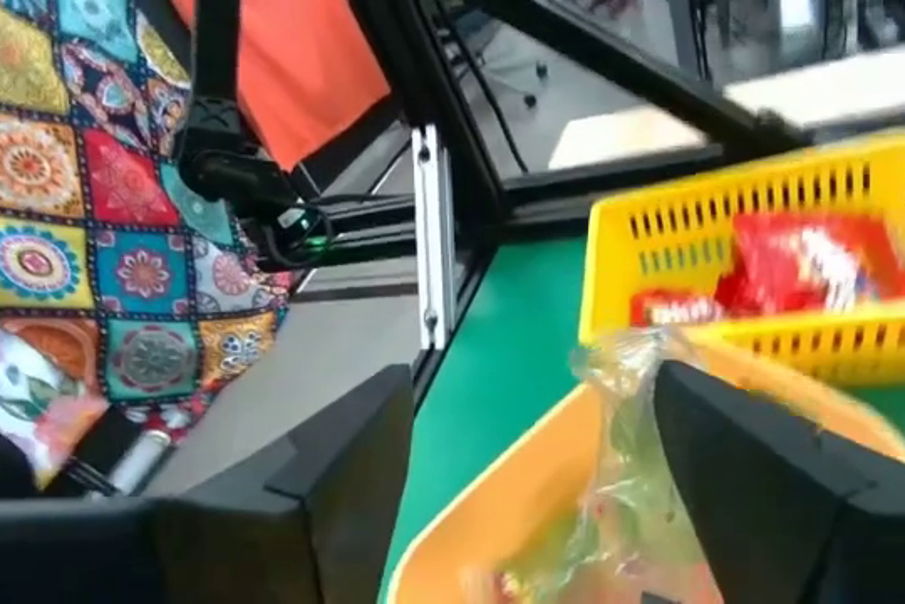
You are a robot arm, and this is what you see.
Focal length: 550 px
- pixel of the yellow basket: (850, 343)
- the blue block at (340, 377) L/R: not in the image
